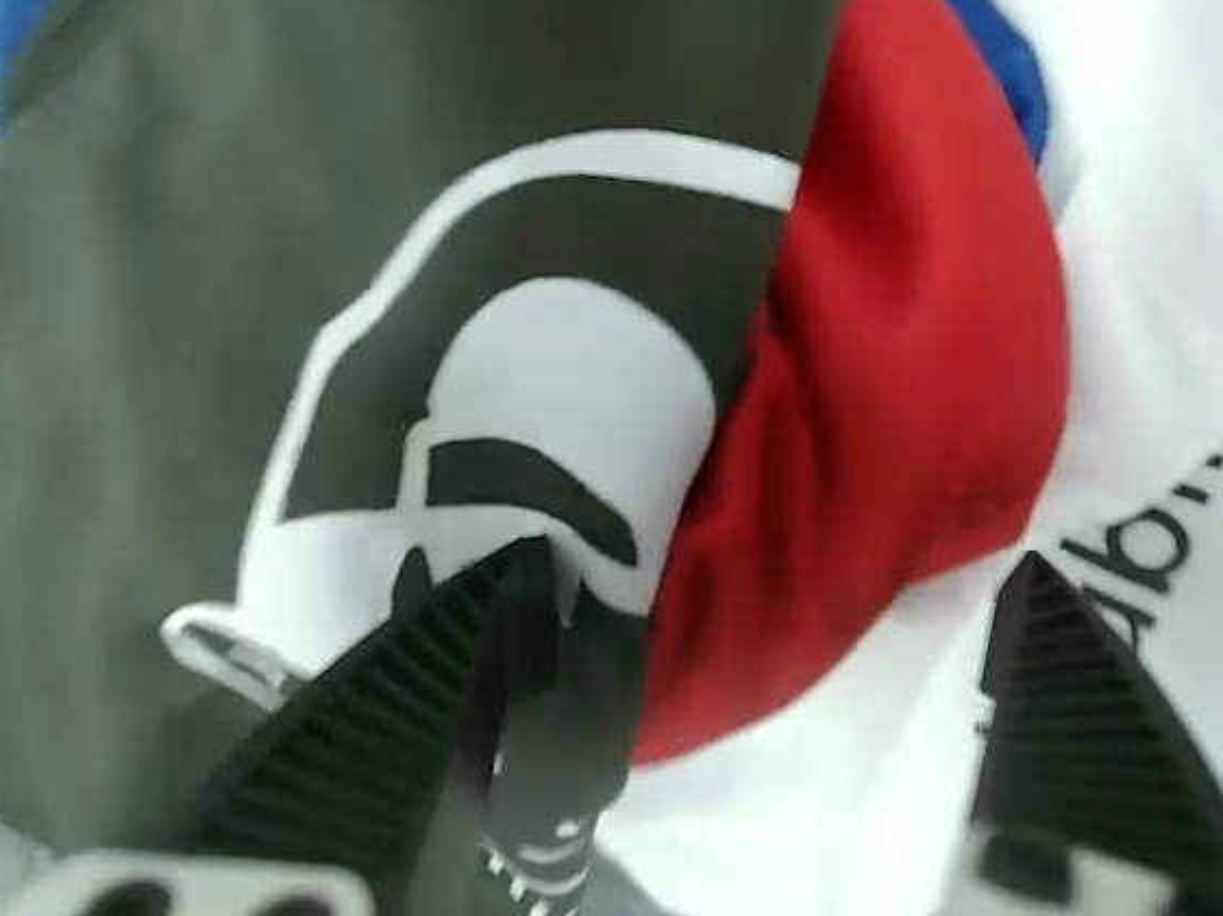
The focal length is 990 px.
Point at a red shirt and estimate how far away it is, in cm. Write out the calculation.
Position in the image: (897, 397)
Edges: (755, 334), (1061, 426)
Span in pixels = sqrt((1061 - 755)**2 + (426 - 334)**2) = 320 px
Actual span ~ 5.0 cm
Distance = focal length * actual span / span in pixels = 990 * 5.0 / 320 = 15.5 cm
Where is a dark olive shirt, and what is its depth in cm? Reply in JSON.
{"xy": [246, 199], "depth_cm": 18.9}
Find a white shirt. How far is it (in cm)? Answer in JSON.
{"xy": [1180, 307], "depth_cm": 15.0}
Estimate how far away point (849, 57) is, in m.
0.147
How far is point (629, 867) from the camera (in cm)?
19.8
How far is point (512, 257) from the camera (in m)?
0.159
